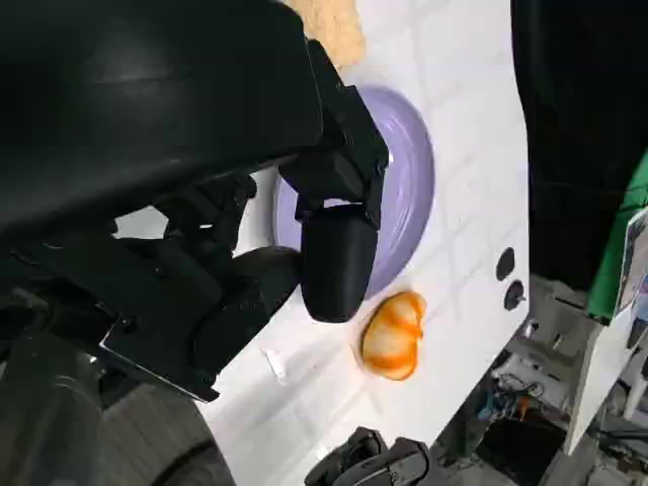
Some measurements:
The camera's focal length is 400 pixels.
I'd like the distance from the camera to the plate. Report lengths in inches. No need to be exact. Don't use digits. seventeen inches
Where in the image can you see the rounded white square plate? rounded white square plate not visible
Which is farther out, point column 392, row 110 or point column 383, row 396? point column 383, row 396
